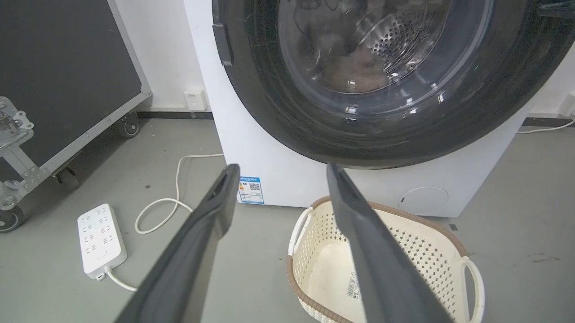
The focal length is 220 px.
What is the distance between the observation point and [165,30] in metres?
0.912

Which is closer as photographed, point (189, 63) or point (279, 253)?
point (279, 253)

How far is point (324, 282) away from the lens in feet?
1.628

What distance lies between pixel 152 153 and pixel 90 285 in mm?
558

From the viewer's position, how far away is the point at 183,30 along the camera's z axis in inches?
35.37

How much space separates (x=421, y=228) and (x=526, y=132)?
911 mm

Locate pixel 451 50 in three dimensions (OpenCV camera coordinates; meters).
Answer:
(0.272, -0.176, 0.349)

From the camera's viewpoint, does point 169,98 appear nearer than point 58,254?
No

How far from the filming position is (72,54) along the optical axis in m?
0.716

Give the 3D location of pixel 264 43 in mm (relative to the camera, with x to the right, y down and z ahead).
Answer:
(-36, -188, 363)

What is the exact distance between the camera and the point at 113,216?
67.6 cm

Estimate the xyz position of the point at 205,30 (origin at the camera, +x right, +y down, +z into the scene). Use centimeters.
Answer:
(-13.6, -21.4, 36.6)

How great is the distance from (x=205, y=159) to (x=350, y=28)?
0.720 meters

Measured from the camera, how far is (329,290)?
1.582 ft

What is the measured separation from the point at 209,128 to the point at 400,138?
3.008 ft

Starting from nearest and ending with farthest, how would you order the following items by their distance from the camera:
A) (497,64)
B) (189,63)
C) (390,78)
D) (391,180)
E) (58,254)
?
(497,64) < (390,78) < (391,180) < (58,254) < (189,63)

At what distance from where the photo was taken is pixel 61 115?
27.34 inches

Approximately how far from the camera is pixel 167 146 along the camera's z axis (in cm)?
98.8

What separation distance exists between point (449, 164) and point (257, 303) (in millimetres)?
518

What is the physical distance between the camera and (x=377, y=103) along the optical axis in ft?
1.409

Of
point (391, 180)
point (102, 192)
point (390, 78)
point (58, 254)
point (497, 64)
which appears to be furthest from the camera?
point (102, 192)

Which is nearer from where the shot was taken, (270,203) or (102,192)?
(270,203)

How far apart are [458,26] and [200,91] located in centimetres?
100.0
